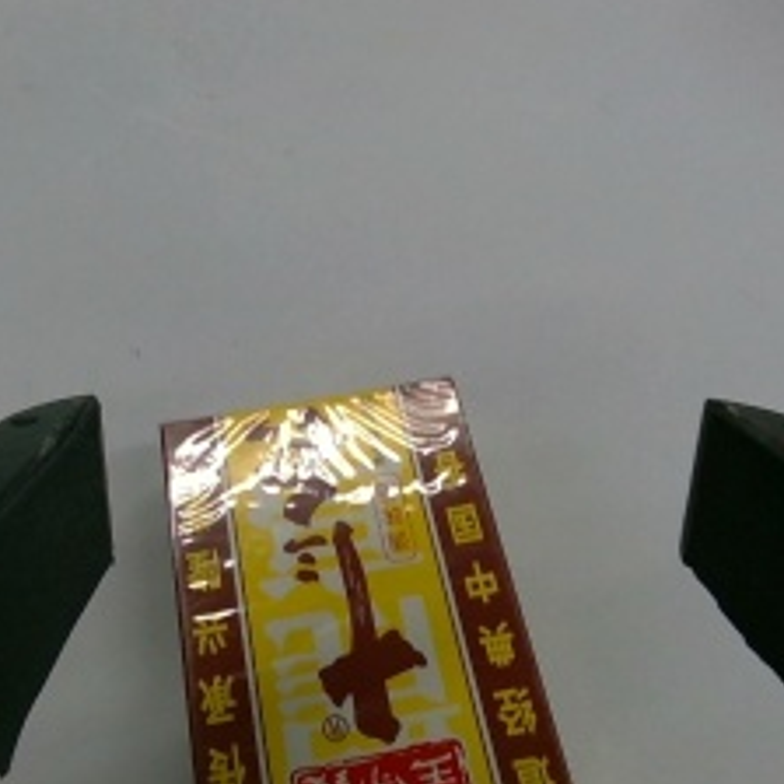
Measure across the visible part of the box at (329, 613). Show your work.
Real size ≈ 5.9 cm
Opposite edges: (184, 628), (514, 596)
Size in pixels = √((514 - 184)² + (628 - 596)²) = 332 px
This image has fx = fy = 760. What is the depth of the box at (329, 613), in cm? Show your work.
Distance = focal length × real size / size in pixels = 760 × 5.9 / 332 = 13.5 cm
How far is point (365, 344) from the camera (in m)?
0.186
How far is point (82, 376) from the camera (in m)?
0.183
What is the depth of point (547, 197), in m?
0.206
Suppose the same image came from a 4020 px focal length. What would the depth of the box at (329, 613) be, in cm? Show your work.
Distance = focal length × real size / size in pixels = 4020 × 5.9 / 332 = 71.4 cm
